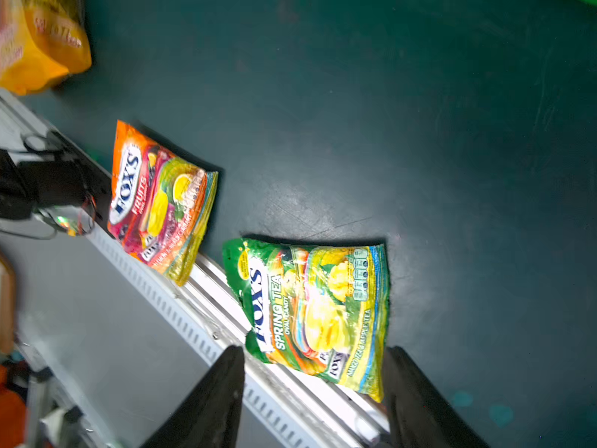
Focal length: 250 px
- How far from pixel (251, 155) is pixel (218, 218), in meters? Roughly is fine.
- Approx. 0.08 meters.
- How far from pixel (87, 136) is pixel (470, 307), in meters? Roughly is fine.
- Approx. 0.52 meters.
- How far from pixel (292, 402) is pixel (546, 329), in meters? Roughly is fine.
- Approx. 0.25 meters.
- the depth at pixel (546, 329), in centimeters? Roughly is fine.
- Approx. 18 centimeters.
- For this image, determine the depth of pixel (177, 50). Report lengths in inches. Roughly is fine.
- Approx. 11 inches.
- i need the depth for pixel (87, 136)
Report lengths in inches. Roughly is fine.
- Approx. 15 inches.
